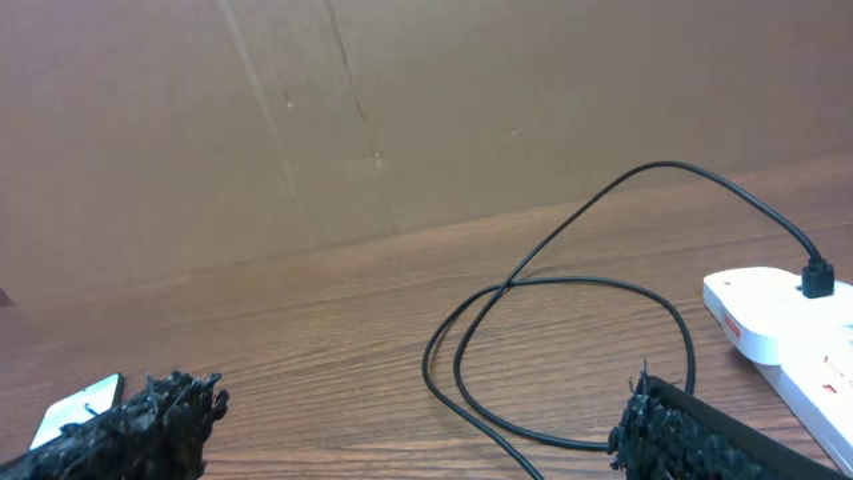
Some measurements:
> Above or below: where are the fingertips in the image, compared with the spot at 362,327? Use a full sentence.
In the image, the fingertips are below the spot at 362,327.
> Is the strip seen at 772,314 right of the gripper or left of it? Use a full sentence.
The lateral correction needed for the strip seen at 772,314 is to the right.
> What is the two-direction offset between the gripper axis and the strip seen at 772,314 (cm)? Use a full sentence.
The sideways and vertical offset from the gripper's axis to the strip seen at 772,314 is 21.8 centimetres to the right and 8.4 centimetres down.
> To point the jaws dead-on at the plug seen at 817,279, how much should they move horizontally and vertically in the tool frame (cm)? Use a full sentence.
The sideways and vertical offset from the gripper's axis to the plug seen at 817,279 is 23.5 centimetres to the right and 5.7 centimetres down.
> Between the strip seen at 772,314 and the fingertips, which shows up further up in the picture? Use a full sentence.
In the picture, the strip seen at 772,314 appears further up.
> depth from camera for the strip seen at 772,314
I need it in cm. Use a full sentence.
The picture puts the strip seen at 772,314 at a depth of 26.8 centimetres.
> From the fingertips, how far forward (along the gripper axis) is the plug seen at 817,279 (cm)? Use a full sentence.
The approach-axis offset between the TCP and the plug seen at 817,279 is 15.3 centimetres.
